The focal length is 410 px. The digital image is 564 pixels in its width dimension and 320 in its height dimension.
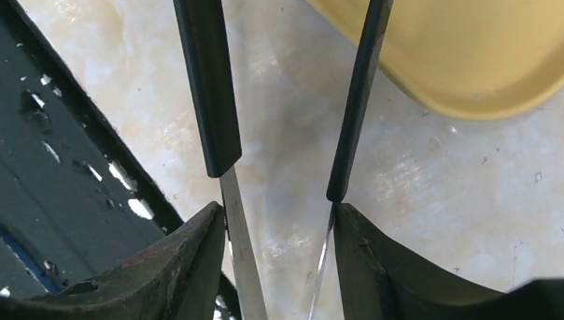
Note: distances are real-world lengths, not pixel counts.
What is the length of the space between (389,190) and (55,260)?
0.150m

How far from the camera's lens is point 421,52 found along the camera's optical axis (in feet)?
0.468

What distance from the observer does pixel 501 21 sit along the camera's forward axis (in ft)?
0.448

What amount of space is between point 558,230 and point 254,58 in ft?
0.467

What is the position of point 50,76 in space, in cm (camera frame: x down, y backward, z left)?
(-3.4, -16.3, 9.3)

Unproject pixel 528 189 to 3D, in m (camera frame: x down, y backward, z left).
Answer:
(0.012, -0.159, -0.099)

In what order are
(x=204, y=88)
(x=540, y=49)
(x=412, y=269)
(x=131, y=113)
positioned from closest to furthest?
(x=412, y=269)
(x=204, y=88)
(x=540, y=49)
(x=131, y=113)

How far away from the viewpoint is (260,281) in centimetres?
18.1

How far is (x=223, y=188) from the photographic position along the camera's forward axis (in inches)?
6.30

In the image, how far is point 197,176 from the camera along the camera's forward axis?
0.557 feet

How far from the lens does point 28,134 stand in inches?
6.65

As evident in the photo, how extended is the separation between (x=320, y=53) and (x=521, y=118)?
0.081 metres

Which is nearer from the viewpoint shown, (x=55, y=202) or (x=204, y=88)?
(x=204, y=88)

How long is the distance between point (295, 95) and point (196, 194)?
0.059m

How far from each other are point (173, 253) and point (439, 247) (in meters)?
0.119

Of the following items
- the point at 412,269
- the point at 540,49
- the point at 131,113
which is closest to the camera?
the point at 412,269

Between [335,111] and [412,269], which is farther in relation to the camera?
[335,111]

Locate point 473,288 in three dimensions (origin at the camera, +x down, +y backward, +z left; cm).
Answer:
(2.3, -7.1, -3.4)

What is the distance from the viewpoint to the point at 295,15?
0.491 feet

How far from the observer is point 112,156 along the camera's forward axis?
0.170 meters

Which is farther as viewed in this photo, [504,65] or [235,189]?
[235,189]

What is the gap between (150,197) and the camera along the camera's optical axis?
17.4 centimetres

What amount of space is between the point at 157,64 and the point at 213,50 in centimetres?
5.6
